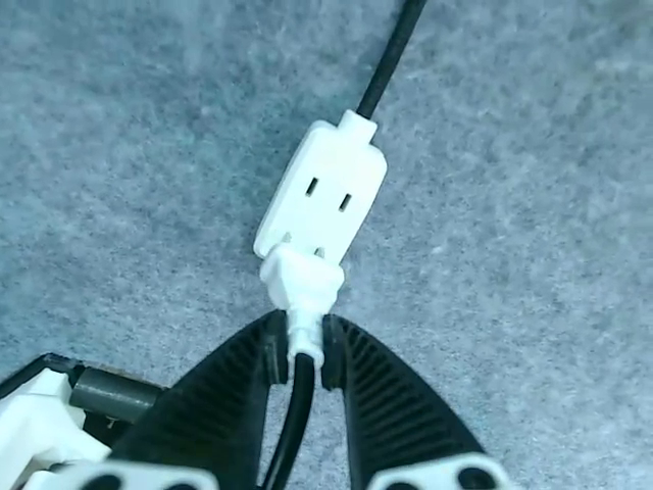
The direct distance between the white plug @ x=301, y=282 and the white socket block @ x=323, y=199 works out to 0.029 meters.
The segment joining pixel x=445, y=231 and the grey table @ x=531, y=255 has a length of 0.036 meters.
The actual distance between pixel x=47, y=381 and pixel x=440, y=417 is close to 0.173 meters.
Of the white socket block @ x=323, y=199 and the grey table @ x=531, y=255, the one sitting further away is the grey table.
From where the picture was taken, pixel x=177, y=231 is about 0.170 meters away.
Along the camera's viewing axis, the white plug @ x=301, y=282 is 0.135 meters out.
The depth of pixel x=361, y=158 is 0.144 meters.
